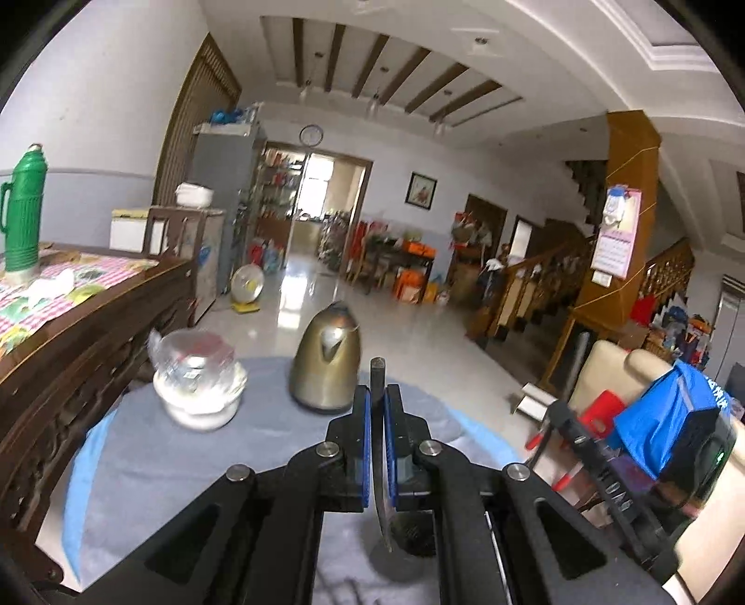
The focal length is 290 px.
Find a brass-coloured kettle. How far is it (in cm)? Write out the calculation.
Pixel: (326, 368)
Edges: (313, 411), (345, 303)
Size in the image = √((345 - 313)² + (411 - 303)²) = 113 px
Real size ≈ 23.6 cm
Depth = focal length × real size / size in the image = 290 × 23.6 / 113 = 60.6 cm
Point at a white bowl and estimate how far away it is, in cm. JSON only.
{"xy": [200, 400], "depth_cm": 39.3}
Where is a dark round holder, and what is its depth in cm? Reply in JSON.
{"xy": [415, 535], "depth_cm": 28.5}
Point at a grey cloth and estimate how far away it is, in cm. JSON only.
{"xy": [186, 466], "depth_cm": 34.6}
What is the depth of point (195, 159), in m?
2.066
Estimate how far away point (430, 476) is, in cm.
7.3
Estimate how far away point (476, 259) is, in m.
4.956
